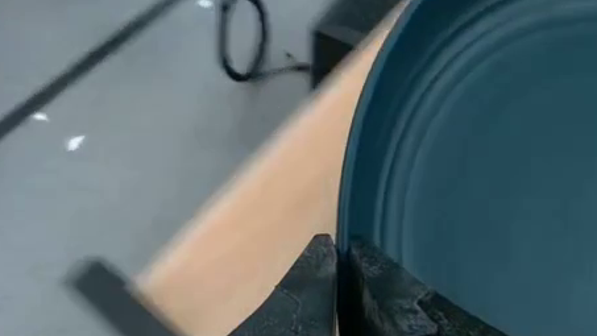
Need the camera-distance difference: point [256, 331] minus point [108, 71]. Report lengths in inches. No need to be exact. -55 inches
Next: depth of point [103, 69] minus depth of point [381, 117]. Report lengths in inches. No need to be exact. 53 inches
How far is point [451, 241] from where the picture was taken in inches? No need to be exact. 5 inches
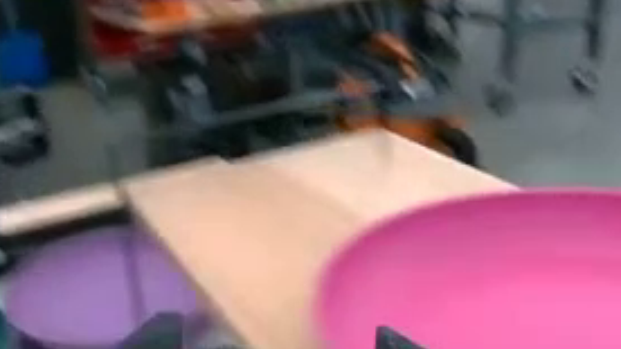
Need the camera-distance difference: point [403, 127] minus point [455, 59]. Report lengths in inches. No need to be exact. -61 inches
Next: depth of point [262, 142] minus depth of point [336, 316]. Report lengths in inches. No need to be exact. 112 inches
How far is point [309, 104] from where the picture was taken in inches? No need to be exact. 137 inches
